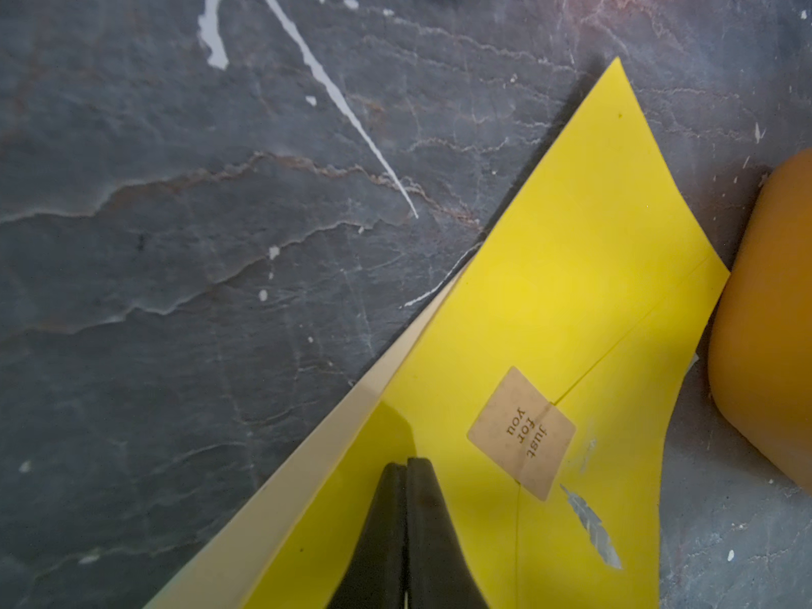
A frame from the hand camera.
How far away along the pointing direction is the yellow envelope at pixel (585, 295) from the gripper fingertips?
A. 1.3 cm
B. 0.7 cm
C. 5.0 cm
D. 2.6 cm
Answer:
C
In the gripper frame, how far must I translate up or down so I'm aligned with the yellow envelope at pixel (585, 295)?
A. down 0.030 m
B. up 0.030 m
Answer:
B
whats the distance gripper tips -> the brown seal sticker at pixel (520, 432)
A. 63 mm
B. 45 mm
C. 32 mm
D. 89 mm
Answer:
B
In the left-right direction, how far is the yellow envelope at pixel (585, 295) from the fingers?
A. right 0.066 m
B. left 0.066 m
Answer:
A
